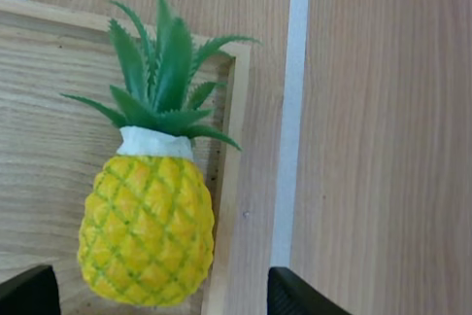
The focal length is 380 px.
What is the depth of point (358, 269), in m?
0.225
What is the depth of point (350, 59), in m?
0.236
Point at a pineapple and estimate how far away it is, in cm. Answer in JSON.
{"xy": [146, 251], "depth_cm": 13.9}
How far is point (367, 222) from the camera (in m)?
0.229
